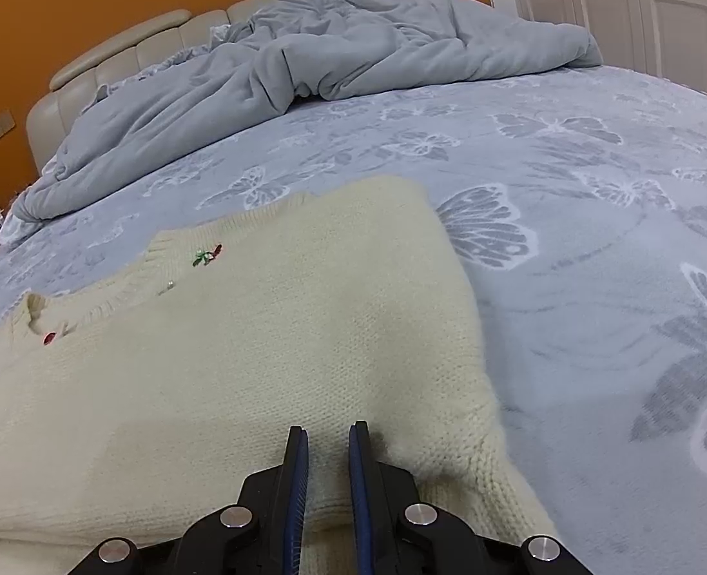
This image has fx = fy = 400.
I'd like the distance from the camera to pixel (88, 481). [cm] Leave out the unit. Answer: 11.5
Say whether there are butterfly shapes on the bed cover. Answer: Yes, there are.
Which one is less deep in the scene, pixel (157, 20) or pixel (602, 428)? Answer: pixel (602, 428)
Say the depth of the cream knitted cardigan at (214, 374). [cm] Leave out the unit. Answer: 14.8
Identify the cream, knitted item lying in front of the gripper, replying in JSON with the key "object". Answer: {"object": "sweater"}
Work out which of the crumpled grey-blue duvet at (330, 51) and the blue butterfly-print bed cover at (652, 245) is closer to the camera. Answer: blue butterfly-print bed cover
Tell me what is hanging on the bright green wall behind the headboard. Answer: The wall is orange, not green.
